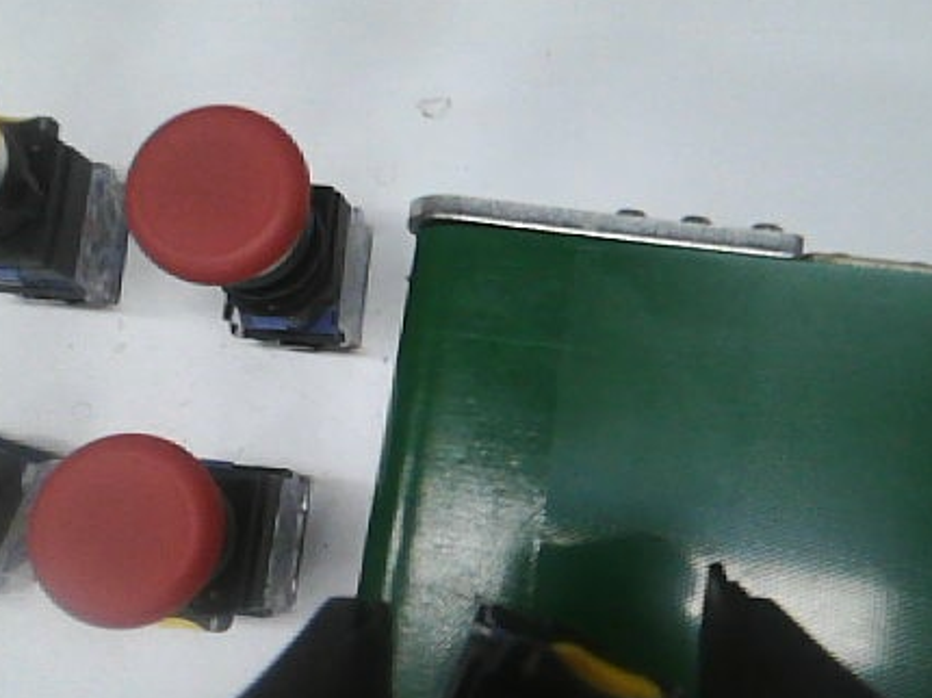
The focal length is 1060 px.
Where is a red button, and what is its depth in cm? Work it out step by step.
Pixel: (219, 178)
Opposite edges: (126, 196), (308, 196)
Apparent size = 308 - 126 = 182 px
Physical size ≈ 3.7 cm
Depth = focal length × physical size / apparent size = 1060 × 3.7 / 182 = 21.5 cm
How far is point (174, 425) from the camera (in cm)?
28.6
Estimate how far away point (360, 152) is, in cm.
29.5
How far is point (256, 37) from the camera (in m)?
0.30
